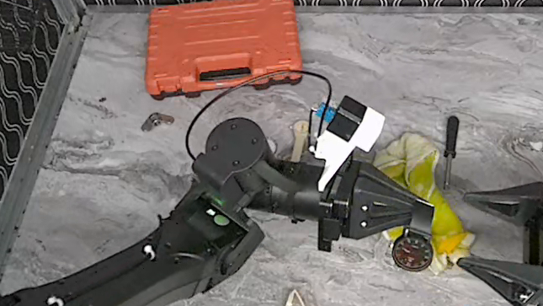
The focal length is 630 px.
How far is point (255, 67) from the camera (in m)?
1.078
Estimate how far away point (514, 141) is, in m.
1.048
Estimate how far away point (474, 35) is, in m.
1.207
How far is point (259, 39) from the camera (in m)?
1.122
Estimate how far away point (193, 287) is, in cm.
58.7
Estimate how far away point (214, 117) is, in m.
1.074
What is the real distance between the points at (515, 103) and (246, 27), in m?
0.501
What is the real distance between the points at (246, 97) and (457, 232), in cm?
42.9
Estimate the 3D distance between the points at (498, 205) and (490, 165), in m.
0.378
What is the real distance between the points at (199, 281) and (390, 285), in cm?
38.1
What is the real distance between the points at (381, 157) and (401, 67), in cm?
20.9
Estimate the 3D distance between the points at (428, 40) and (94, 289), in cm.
82.0
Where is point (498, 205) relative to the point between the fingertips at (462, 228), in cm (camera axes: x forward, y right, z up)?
3.1, 4.4, 1.6
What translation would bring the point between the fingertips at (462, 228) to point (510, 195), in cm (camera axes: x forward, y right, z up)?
0.1, 4.8, 3.2
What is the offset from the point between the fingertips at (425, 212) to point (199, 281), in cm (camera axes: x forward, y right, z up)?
-4.8, -21.8, -5.4
